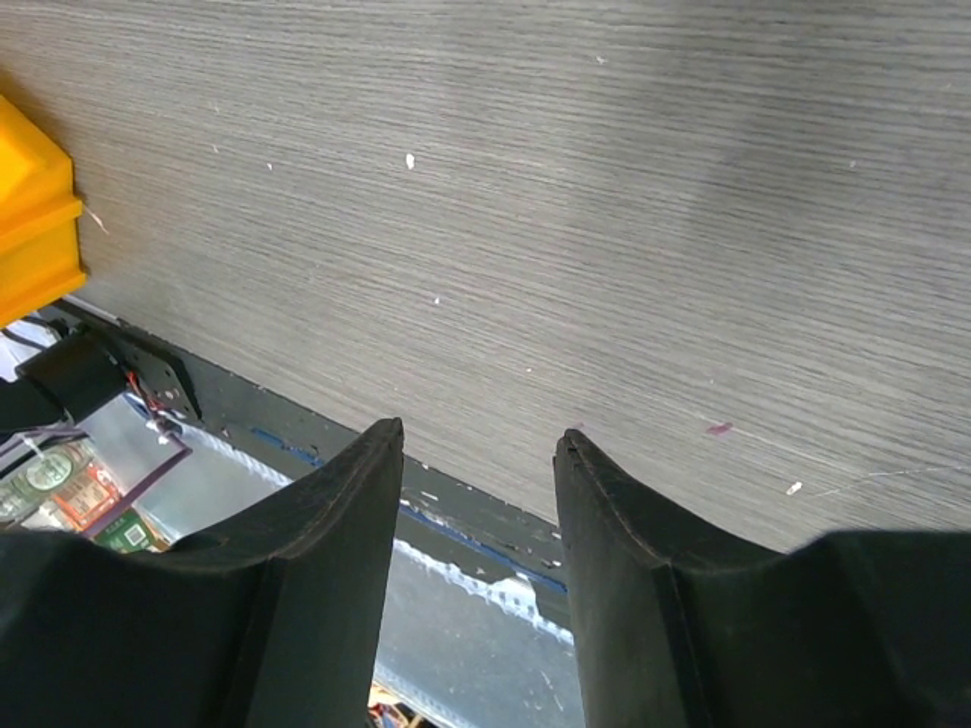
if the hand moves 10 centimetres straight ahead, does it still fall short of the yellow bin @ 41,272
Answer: yes
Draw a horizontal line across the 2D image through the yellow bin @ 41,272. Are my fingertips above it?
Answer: no
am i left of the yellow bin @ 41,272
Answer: no
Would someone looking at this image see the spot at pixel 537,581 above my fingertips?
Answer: no
